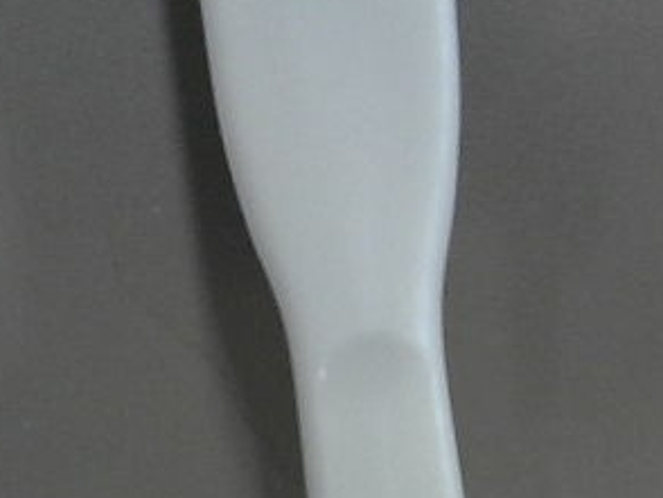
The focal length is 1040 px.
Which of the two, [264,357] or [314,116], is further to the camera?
[264,357]

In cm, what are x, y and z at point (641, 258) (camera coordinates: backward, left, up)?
(-22.1, -6.5, -0.2)

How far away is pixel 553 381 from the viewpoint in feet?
0.722

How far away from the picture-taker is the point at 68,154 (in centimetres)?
21.0

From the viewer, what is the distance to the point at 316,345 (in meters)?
0.159

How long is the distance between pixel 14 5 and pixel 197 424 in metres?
0.091

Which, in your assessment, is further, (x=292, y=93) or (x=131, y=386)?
(x=131, y=386)

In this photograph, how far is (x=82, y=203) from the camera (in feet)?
0.690

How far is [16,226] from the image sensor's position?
209 mm

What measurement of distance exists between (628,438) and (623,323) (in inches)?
0.97

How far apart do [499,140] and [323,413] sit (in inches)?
3.33

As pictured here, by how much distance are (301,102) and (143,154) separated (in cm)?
5.9

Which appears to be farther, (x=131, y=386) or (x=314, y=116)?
(x=131, y=386)

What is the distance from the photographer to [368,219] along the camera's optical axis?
162mm

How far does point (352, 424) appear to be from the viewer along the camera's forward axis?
15.6 cm

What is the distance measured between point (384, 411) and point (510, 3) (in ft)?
0.327

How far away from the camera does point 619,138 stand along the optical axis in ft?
0.721

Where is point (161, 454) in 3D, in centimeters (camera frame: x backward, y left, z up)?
(-21.3, 3.5, -4.3)

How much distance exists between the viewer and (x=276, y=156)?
16.2cm

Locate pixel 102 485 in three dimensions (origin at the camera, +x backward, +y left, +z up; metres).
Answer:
(-0.212, 0.048, -0.049)

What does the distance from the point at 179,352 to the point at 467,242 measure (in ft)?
0.209
